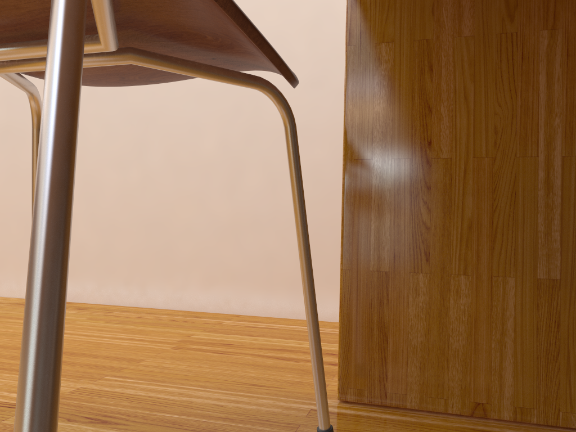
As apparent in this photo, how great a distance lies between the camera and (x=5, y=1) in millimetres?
313

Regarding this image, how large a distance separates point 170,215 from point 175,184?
9 centimetres

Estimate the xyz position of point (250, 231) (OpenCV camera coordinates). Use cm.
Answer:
(-10, 4, 130)

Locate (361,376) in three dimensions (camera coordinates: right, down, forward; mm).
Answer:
(93, 203, 632)

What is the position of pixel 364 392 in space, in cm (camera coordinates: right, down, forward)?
(10, 22, 63)

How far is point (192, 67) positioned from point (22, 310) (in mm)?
1128

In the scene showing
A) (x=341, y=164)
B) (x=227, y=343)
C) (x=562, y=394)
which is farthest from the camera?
(x=341, y=164)

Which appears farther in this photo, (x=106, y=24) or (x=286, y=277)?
(x=286, y=277)

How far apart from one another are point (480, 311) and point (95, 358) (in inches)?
23.9

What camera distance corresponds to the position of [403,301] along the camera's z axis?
0.62 m

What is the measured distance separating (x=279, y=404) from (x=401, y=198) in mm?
301

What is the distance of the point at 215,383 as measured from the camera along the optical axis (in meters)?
0.71

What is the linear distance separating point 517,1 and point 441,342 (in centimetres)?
42

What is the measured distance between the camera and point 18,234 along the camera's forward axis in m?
1.50

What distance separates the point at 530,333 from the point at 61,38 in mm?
579

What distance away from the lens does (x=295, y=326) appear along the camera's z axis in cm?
116

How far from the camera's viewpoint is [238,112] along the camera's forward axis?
52.0 inches

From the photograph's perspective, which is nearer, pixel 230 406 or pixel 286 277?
pixel 230 406

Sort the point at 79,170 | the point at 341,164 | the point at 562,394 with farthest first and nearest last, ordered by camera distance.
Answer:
the point at 79,170, the point at 341,164, the point at 562,394

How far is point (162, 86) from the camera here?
1.39 meters

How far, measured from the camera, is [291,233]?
1.27 metres

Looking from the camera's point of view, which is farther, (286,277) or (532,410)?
(286,277)

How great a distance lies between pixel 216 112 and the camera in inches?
52.7
